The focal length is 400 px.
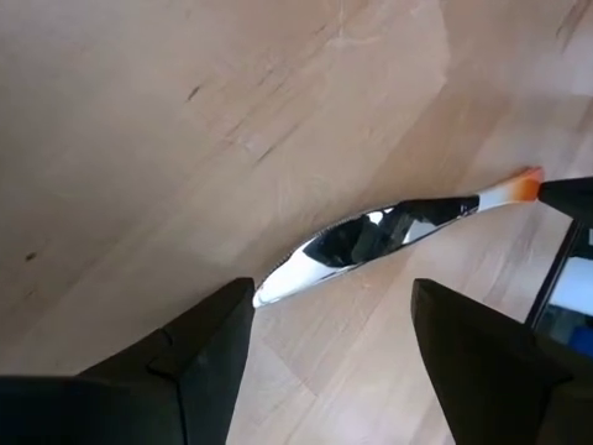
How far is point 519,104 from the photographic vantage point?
0.211 meters

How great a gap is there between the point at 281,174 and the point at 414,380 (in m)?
0.131

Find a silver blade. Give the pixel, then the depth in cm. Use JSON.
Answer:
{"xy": [358, 239], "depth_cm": 13.3}

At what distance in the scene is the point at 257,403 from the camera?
4.60 inches

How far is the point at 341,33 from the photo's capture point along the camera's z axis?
11.1 centimetres

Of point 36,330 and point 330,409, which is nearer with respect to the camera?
point 36,330

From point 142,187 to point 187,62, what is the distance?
27 millimetres

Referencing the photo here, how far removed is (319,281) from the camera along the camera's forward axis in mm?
124

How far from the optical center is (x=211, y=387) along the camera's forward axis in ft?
0.240

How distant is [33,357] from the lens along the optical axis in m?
0.072

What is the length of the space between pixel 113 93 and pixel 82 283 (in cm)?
3.7

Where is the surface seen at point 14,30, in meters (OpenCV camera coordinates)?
(-0.045, -0.031, 0.062)

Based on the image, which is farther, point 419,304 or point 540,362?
point 419,304

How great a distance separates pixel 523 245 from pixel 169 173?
0.247 metres

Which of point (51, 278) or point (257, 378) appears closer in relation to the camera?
point (51, 278)

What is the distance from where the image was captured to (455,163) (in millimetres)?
173

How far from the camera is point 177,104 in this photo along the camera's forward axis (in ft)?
0.271

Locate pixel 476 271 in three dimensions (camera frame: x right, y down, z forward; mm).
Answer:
(95, 26, 215)
